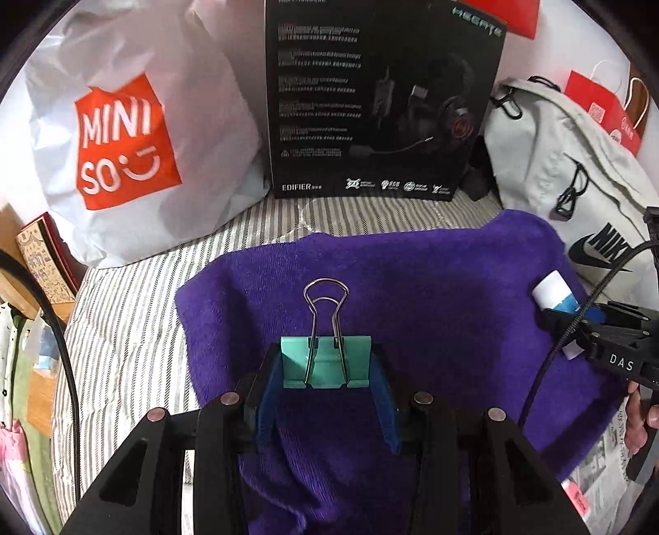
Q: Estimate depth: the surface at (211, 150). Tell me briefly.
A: In camera coordinates, the surface at (211, 150) has a depth of 146 mm.
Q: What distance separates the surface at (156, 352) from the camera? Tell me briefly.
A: From where the picture was taken, the surface at (156, 352) is about 152 mm away.
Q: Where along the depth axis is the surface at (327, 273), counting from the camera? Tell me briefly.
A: Measured from the camera, the surface at (327, 273) is 169 mm away.
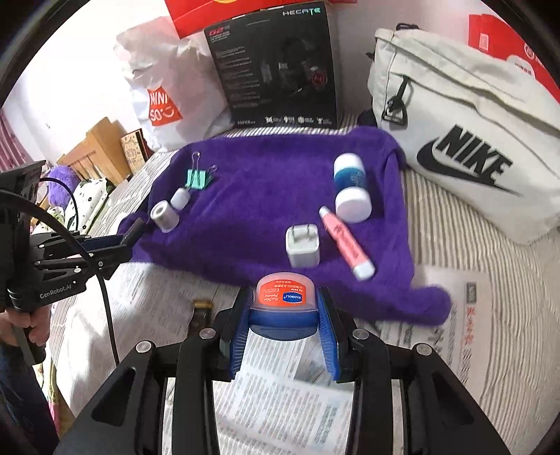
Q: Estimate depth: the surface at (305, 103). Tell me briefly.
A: In camera coordinates, the surface at (305, 103) has a depth of 314 mm.
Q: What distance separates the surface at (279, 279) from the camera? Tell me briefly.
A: From where the picture was taken, the surface at (279, 279) is about 115 mm away.
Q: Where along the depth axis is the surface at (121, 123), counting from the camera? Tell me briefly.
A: Measured from the camera, the surface at (121, 123) is 598 mm away.
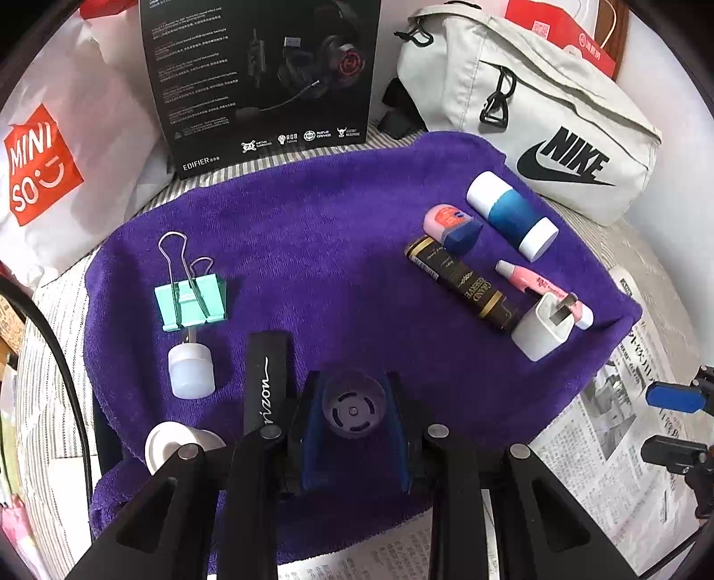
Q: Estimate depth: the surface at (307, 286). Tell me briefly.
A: In camera coordinates, the surface at (307, 286) has a depth of 155 mm.
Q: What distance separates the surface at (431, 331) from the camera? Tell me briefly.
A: From where the picture was taken, the surface at (431, 331) is about 145 mm away.
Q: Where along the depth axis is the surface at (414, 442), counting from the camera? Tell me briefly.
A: Measured from the camera, the surface at (414, 442) is 73 mm away.
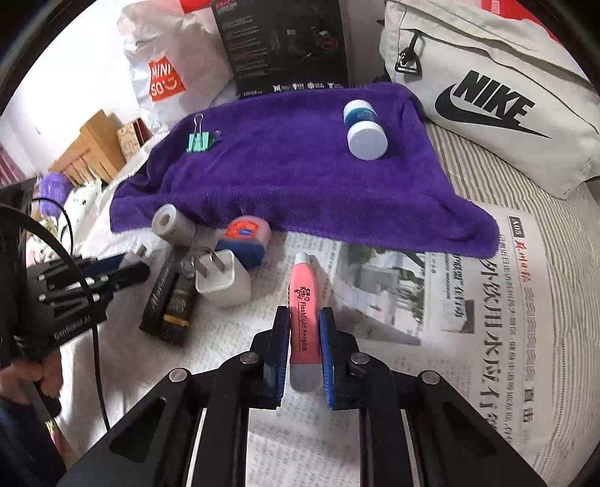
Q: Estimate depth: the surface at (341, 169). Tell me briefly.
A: In camera coordinates, the surface at (341, 169) has a depth of 195 mm.
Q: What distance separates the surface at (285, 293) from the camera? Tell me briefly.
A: From where the picture was taken, the surface at (285, 293) is about 147 mm away.
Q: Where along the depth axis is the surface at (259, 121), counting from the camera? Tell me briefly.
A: Measured from the camera, the surface at (259, 121) is 279 mm away.
